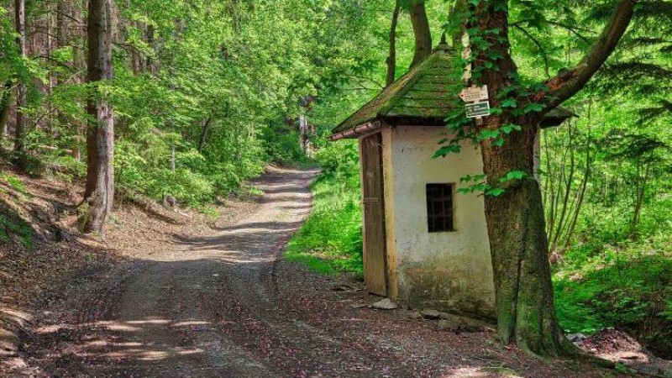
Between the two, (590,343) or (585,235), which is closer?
(590,343)

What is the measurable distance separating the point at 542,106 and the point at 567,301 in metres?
6.31

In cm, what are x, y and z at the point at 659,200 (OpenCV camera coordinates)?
(925, 32, 1578)

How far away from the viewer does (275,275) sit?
13109 mm

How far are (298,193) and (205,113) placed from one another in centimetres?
1054

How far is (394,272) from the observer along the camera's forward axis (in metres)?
9.70

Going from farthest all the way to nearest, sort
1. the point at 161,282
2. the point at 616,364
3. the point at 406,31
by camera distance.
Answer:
the point at 406,31, the point at 161,282, the point at 616,364

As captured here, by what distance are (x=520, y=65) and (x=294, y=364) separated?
443 inches

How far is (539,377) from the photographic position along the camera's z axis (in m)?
6.31

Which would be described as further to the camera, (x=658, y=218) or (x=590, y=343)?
(x=658, y=218)

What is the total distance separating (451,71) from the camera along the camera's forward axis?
10.7 metres

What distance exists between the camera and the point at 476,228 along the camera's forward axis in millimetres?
9984

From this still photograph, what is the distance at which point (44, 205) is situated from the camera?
14.9 m

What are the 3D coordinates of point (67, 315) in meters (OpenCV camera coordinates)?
(-4.09, 1.93, 8.42)

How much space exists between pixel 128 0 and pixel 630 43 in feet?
50.4

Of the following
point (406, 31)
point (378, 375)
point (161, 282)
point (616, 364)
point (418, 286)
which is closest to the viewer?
point (378, 375)

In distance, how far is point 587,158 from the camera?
47.1 feet

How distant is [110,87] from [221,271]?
489 centimetres

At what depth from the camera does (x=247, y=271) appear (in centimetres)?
1346

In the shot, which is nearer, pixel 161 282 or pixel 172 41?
pixel 161 282

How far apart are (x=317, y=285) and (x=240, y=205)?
1793 cm

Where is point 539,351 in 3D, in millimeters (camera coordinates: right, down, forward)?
(2658, 2121, 7207)

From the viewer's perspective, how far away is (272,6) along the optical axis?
2894 centimetres
